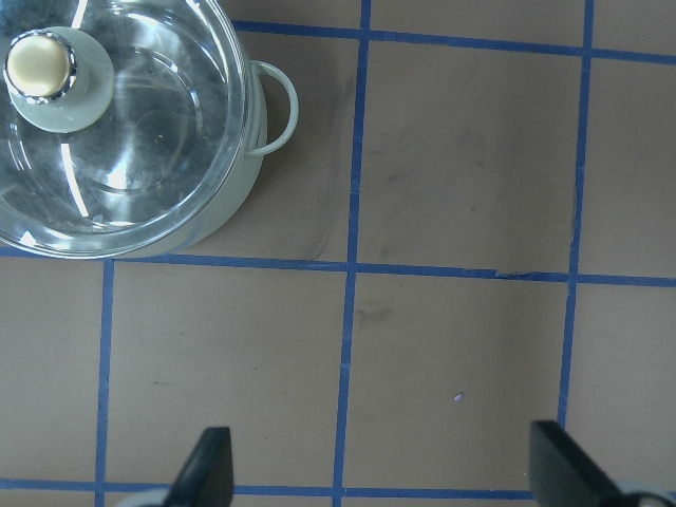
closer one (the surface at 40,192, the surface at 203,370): The surface at 40,192
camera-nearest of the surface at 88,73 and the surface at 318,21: The surface at 88,73
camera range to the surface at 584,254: 20.5 inches
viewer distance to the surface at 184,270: 19.5 inches
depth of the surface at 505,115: 20.0 inches
